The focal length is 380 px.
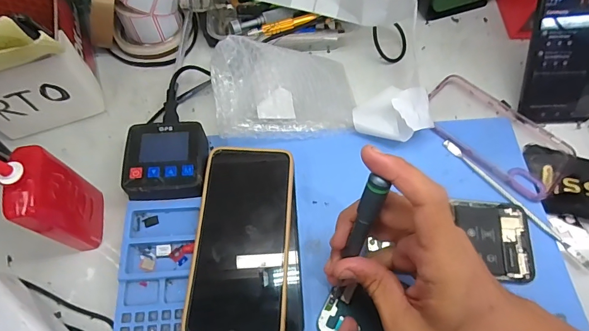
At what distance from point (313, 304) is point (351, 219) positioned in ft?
0.319

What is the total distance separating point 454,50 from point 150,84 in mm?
358

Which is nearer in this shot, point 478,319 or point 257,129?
point 478,319

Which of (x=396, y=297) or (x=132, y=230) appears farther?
(x=132, y=230)

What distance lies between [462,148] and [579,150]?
129mm

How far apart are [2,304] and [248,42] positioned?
292 millimetres

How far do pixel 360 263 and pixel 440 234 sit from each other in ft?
0.224

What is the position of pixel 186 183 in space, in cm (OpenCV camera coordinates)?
(-9.4, 1.6, 33.3)

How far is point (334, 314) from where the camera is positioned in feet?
1.035

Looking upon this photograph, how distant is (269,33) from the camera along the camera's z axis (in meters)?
0.413

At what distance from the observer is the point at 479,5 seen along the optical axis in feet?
1.612

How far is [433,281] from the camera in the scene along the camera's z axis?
0.731 ft

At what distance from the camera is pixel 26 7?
1.223ft

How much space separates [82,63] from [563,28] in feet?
1.551

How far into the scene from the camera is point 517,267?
327 mm

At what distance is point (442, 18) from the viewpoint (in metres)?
0.474

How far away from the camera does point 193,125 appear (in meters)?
0.359

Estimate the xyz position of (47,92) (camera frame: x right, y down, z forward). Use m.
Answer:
(-0.232, -0.068, 0.357)

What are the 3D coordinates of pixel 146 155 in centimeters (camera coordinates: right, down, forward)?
(-13.4, -0.9, 34.4)

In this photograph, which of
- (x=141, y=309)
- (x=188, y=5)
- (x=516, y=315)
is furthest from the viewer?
(x=188, y=5)

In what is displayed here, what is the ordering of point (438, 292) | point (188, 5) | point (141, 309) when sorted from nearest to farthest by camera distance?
point (438, 292) < point (141, 309) < point (188, 5)

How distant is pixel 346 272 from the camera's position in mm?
267

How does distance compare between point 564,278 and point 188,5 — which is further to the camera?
point 188,5
